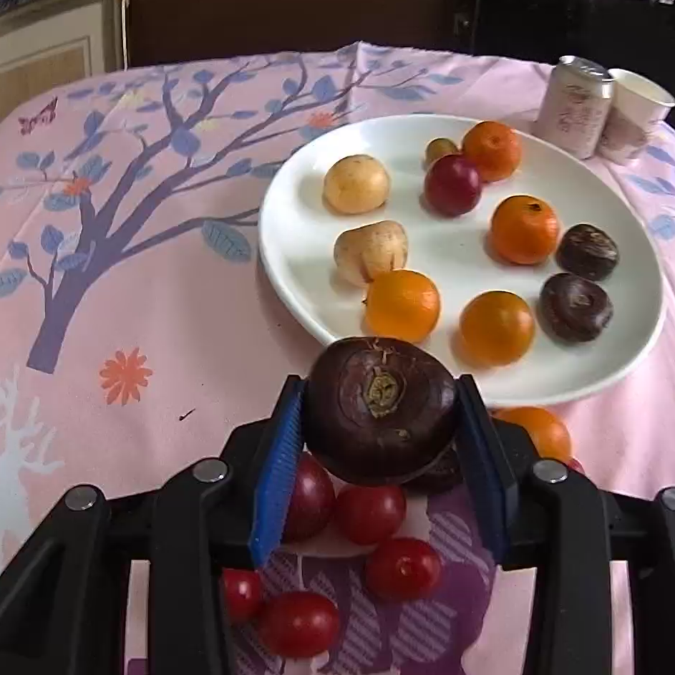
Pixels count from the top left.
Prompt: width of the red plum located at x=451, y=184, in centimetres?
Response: about 4.1 cm

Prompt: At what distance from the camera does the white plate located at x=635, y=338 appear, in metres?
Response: about 0.210 m

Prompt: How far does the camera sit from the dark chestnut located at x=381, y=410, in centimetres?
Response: about 10.6 cm

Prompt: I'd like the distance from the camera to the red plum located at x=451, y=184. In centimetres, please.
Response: about 28.0 cm

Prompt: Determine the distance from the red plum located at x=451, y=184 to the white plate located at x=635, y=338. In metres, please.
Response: about 0.150 m

